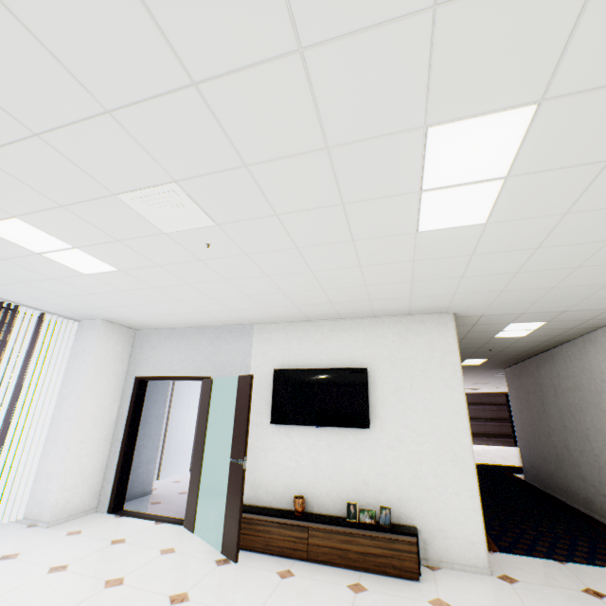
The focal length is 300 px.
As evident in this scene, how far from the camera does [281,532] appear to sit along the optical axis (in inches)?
143

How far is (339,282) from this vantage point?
3414 mm

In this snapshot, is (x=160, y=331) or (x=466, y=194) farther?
(x=160, y=331)

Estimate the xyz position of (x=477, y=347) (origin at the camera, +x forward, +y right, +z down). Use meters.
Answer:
(6.50, 3.75, 0.96)

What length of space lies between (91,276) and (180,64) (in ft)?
9.69

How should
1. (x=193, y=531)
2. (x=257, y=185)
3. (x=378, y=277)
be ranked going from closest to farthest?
(x=257, y=185), (x=378, y=277), (x=193, y=531)

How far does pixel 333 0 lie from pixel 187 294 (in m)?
3.39

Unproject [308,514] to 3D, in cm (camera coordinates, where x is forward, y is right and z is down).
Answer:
(390, 7, 273)

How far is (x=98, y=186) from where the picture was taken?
2018 millimetres

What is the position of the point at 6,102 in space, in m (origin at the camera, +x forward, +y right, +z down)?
(1.47, -1.44, -0.97)

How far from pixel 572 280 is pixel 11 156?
481 cm

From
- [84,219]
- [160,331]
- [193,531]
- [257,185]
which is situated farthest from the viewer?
[160,331]

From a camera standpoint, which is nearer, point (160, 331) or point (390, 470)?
point (390, 470)

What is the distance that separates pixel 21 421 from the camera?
4789mm

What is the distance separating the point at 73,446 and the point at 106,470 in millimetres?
814

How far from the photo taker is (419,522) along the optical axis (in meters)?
3.63

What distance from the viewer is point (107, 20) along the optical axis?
1144 millimetres

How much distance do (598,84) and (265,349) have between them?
4.45 metres

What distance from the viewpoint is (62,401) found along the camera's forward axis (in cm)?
485

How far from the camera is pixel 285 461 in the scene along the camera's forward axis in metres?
4.30

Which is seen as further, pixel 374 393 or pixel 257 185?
pixel 374 393

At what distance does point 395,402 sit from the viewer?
13.6ft

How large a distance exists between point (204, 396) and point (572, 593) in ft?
15.9
